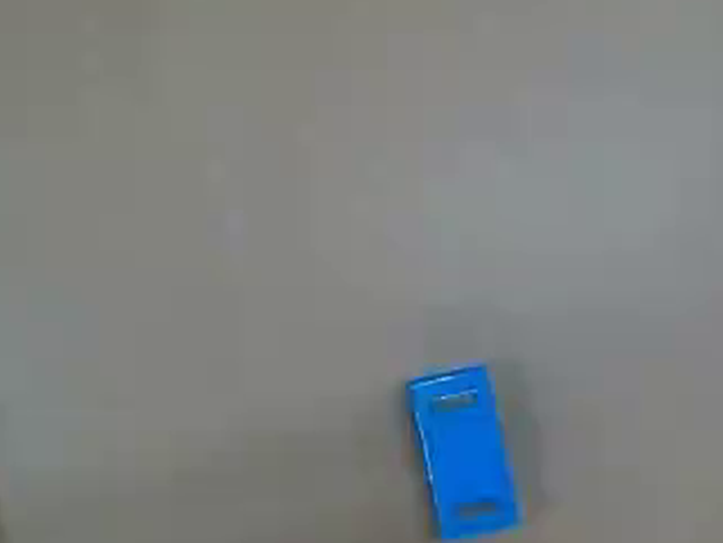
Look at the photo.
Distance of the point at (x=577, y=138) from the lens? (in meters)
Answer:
Maybe 0.578 m.
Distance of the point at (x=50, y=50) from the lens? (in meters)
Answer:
Maybe 0.623 m.
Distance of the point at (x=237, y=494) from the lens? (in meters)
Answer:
Maybe 0.599 m.
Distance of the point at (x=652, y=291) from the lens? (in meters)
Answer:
Maybe 0.569 m.
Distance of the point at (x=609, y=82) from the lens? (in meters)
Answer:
Maybe 0.577 m.
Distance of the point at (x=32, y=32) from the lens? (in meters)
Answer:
Maybe 0.625 m.
